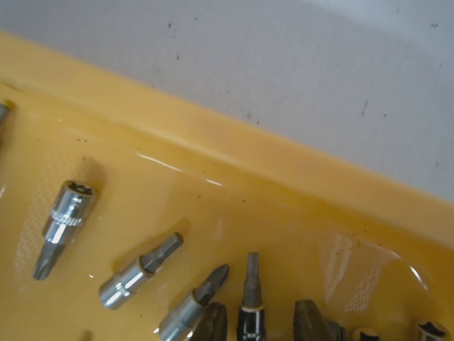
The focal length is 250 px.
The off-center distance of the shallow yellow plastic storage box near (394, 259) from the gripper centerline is two inches right.
